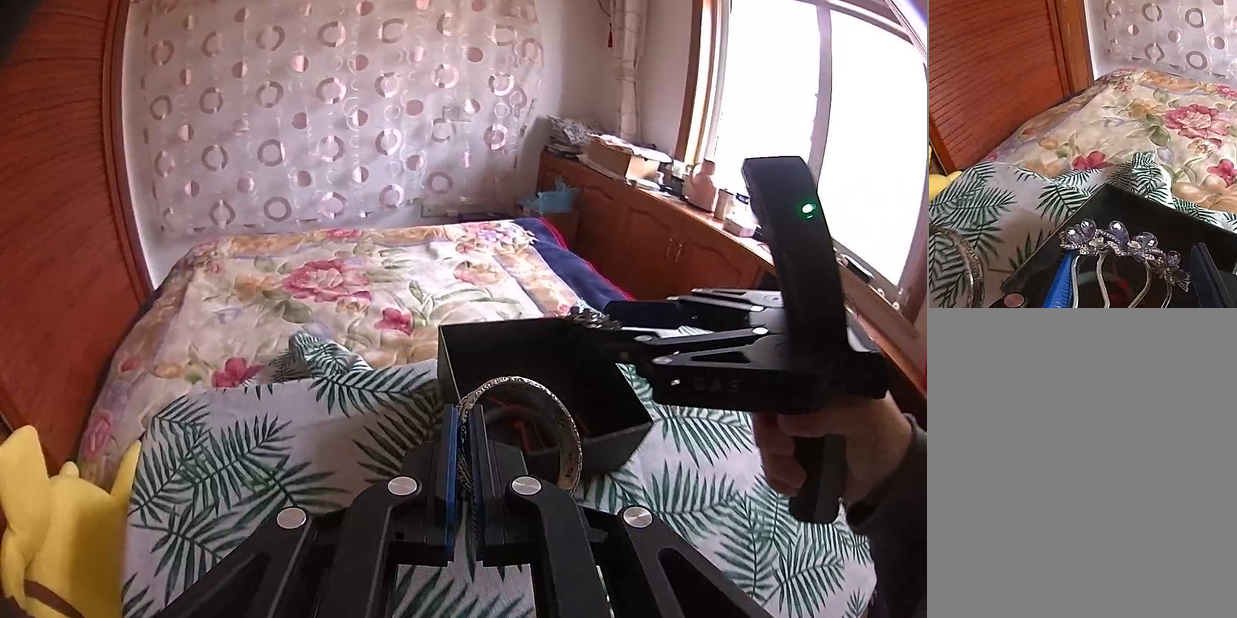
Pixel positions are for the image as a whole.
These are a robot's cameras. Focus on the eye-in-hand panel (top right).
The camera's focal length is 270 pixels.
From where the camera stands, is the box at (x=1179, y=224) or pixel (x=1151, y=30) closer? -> box at (x=1179, y=224)
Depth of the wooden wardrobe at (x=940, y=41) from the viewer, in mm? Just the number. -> 749
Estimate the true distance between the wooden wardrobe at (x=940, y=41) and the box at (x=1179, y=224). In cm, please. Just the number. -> 90.6
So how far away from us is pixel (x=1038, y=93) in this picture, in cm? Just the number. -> 118.9
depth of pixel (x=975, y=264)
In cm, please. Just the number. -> 25.8
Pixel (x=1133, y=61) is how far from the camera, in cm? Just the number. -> 205.4
